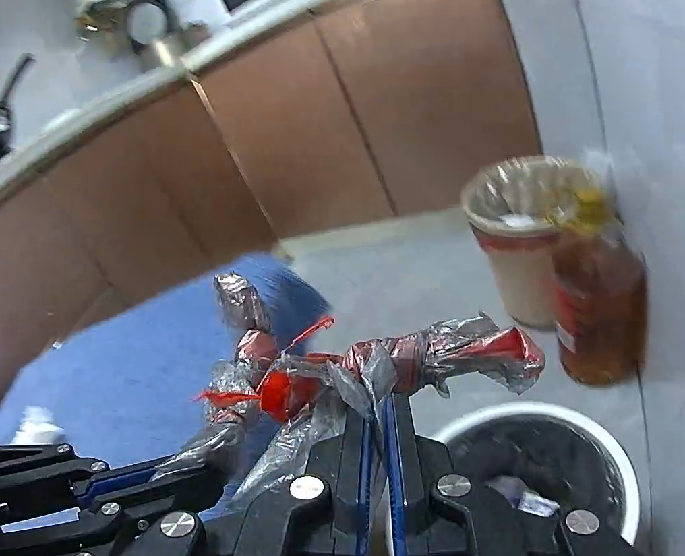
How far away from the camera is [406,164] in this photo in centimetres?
110.4

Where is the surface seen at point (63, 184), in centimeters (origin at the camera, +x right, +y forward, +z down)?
(-63.7, 77.0, -21.9)

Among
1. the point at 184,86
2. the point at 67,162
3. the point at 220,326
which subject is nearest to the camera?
the point at 220,326

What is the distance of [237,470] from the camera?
0.490 feet

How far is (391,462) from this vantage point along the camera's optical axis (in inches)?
3.42

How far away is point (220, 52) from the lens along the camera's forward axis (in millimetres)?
1037

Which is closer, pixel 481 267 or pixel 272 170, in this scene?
pixel 481 267

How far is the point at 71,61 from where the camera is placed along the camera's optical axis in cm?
123.6

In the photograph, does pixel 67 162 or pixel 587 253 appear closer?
pixel 587 253

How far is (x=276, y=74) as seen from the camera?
104.4 cm

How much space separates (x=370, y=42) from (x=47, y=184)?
82.4cm

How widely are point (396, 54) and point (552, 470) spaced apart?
933 millimetres

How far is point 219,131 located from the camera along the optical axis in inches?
48.04

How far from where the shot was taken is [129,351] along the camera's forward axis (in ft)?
1.408

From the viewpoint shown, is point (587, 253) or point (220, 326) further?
point (587, 253)

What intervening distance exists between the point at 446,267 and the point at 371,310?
230mm

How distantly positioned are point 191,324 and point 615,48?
2.107ft

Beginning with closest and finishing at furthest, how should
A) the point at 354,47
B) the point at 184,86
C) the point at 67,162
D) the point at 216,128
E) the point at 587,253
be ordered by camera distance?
the point at 587,253 < the point at 67,162 < the point at 354,47 < the point at 184,86 < the point at 216,128

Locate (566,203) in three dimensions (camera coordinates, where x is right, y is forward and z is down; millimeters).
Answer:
(331, 549, -115)

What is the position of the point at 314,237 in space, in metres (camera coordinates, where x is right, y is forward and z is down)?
(-0.094, 1.387, -0.135)

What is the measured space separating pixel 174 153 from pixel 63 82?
0.766 m

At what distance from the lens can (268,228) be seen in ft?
4.617

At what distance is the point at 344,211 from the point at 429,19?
64.1cm
